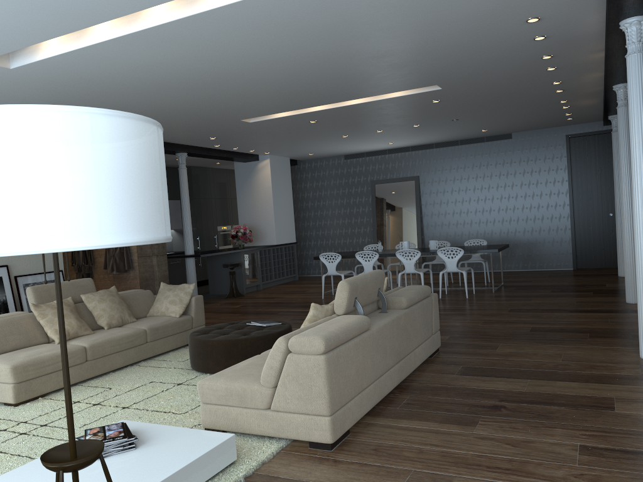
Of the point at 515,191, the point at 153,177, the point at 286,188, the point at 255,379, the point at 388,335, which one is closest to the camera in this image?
the point at 153,177

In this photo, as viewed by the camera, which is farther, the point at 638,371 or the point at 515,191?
the point at 515,191

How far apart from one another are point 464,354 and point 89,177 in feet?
15.1

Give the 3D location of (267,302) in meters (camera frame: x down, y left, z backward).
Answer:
(1.11, 0.99, -10.13)

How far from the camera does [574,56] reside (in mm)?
6126

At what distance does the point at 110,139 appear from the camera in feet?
4.88

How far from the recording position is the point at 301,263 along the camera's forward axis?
14.6m

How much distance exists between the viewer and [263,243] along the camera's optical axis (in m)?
12.9

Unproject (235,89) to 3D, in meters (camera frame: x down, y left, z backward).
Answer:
(-1.77, 1.01, -6.49)

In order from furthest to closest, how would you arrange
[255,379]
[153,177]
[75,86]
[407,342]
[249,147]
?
[249,147], [75,86], [407,342], [255,379], [153,177]

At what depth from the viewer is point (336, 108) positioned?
800 cm

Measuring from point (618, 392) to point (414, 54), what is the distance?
3.59 meters

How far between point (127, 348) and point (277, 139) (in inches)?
224

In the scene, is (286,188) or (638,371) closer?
(638,371)

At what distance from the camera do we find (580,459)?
3015 mm

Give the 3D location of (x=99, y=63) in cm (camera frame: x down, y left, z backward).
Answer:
(-164, 206, -516)

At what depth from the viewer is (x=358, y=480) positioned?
9.71ft

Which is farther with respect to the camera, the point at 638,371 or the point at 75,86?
the point at 75,86

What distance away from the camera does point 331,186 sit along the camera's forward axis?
14.0m

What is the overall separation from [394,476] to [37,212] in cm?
235

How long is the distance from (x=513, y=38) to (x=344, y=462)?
421 cm

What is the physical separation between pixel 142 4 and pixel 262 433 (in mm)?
3037

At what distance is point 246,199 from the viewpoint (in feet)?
42.8
